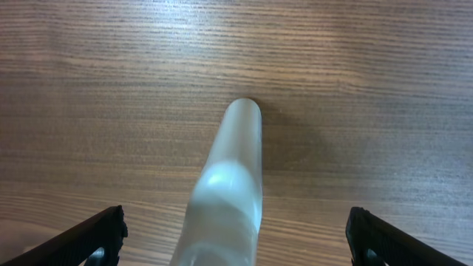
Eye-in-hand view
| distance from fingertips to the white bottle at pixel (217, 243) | 0.019 m |
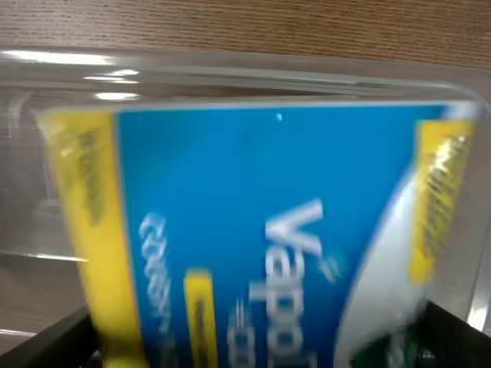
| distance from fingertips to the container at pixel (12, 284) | 0.232 m |
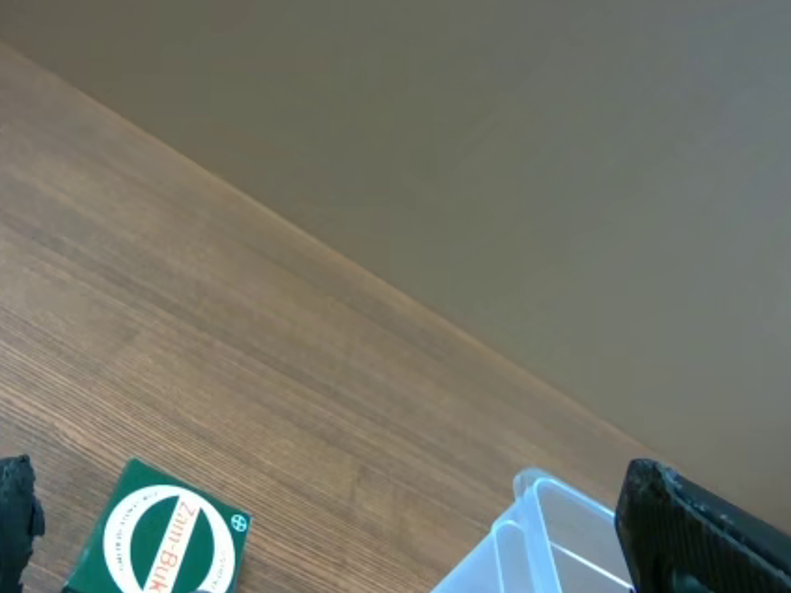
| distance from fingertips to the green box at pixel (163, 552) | 0.171 m |
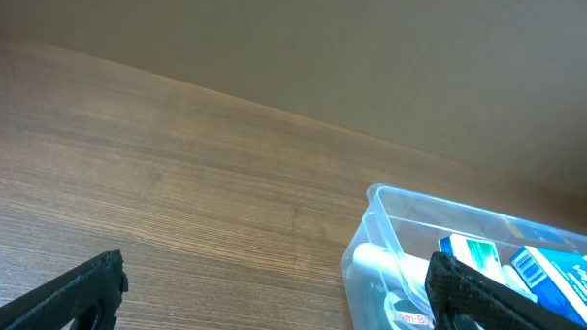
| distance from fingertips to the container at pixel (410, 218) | 0.259 m |
